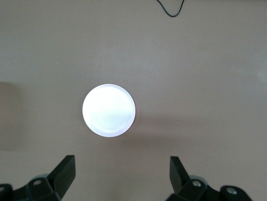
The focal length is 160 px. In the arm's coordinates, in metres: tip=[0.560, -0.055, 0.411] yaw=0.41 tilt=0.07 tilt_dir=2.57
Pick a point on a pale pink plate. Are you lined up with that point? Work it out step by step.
Pale pink plate: pixel (109, 110)
Spot straight below the gripper: (134, 111)
Error right in the picture ≈ -0.092 m
Error up in the picture ≈ 0.005 m
Picture right, in the arm's axes = (cos(yaw), sin(yaw)) = (cos(0.41), sin(0.41)) = (0.917, 0.399)
Picture up, in the arm's axes = (-sin(yaw), cos(yaw)) = (-0.399, 0.917)
Move = error right × picture right + error up × picture up = -0.092 × (0.917, 0.399) + 0.005 × (-0.399, 0.917) = (-0.086, -0.032) m
New position = tip + move = (0.560, -0.055) + (-0.086, -0.032) = (0.474, -0.087) m
Distance to move = √((-0.086)² + (-0.032)²) = 0.092 m
Lined up (within 0.02 m)? 0.092 ≥ 0.02, so no
